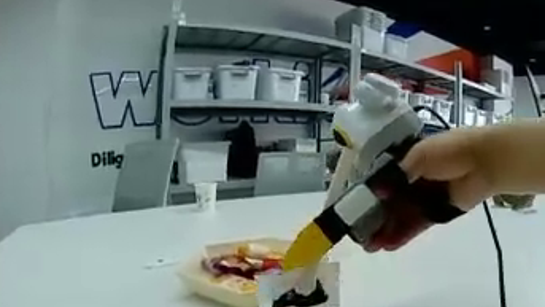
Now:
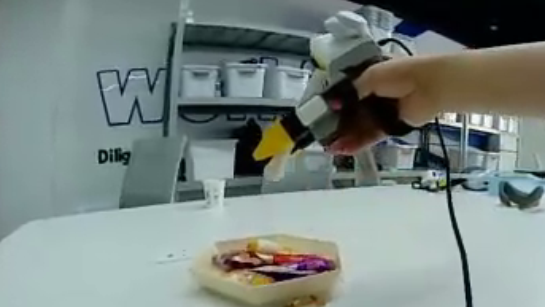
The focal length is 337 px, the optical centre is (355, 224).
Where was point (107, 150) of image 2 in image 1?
[100, 153]
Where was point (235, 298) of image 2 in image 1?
[225, 303]
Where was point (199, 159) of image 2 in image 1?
[192, 162]
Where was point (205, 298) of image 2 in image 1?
[195, 303]
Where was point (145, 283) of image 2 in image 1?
[135, 289]
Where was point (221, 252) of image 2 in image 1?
[211, 256]
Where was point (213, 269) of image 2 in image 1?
[203, 274]
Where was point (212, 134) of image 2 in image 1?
[204, 136]
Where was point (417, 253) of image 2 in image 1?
[409, 256]
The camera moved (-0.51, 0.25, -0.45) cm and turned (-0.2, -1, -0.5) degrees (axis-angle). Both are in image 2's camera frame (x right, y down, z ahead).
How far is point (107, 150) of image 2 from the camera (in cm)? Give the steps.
In image 1: (100, 153)
Lens distortion: too large to triangulate
Depth by eye ≈ 204.5 cm
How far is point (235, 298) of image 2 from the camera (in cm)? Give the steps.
In image 1: (225, 303)
Lens distortion: too large to triangulate
Depth by eye ≈ 36.8 cm
